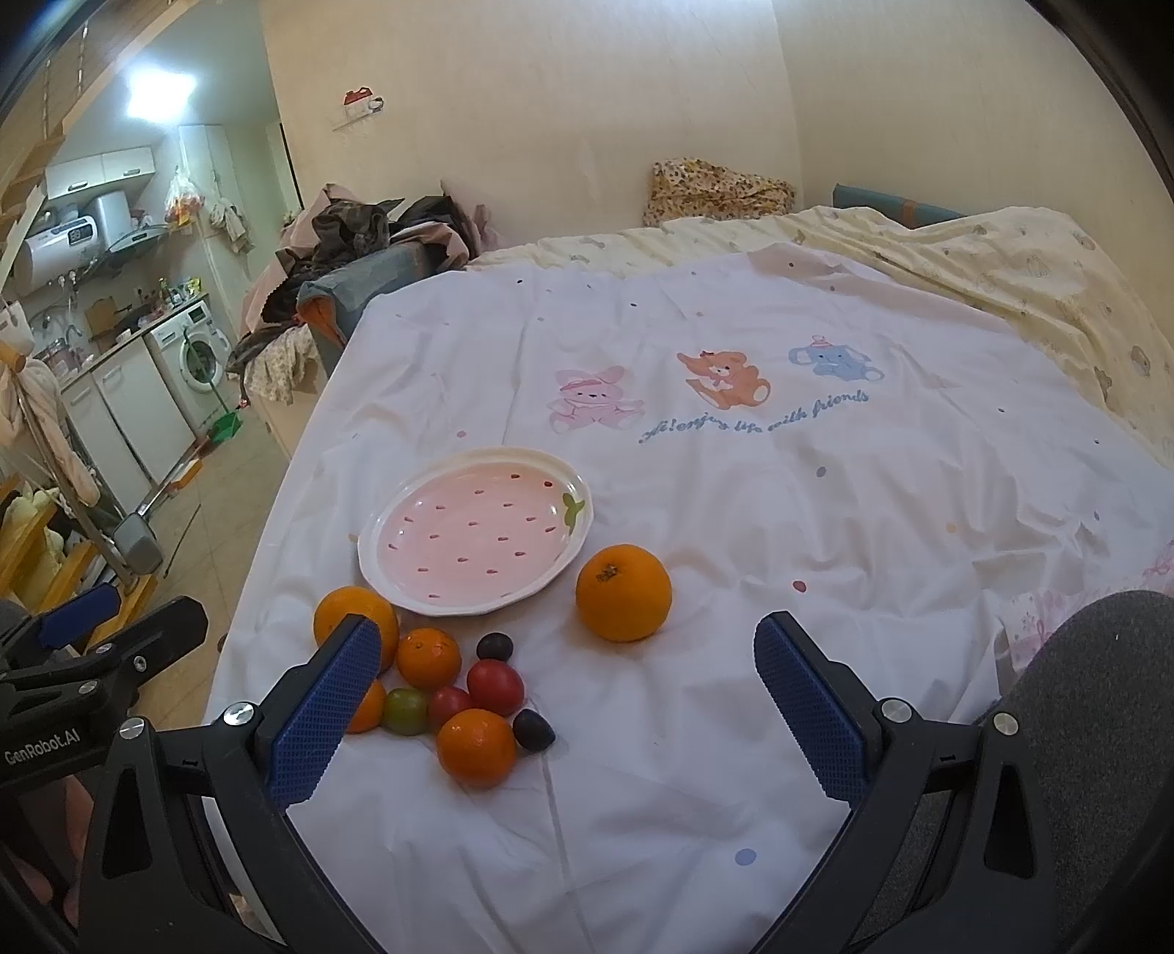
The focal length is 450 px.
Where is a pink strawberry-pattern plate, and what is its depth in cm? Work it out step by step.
Location: (478, 531)
Opposite edges: (365, 577), (586, 486)
Apparent size = sqrt((586 - 365)**2 + (577 - 486)**2) = 239 px
Actual size ~ 19.5 cm
Distance from the camera = focal length * actual size / apparent size = 450 * 19.5 / 239 = 36.7 cm
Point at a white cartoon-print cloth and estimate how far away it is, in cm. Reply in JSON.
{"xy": [829, 442], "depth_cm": 37.6}
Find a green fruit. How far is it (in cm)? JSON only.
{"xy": [405, 710], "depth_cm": 23.6}
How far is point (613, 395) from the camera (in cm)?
51.9
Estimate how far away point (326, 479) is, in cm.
44.5
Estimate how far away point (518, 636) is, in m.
0.292
